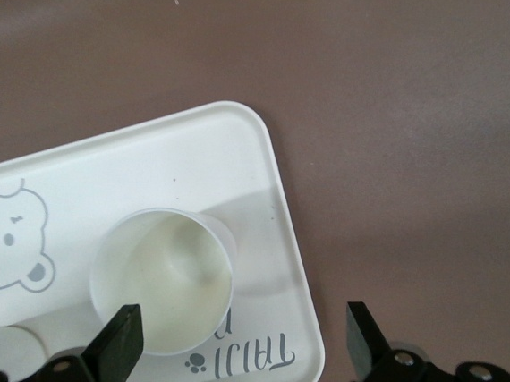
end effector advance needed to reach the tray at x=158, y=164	10.9 centimetres.
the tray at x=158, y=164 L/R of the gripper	Left.
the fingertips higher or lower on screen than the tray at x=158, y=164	Lower.
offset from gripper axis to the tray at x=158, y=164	Left by 7.1 centimetres, then up by 6.2 centimetres.
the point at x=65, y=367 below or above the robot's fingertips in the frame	Below.
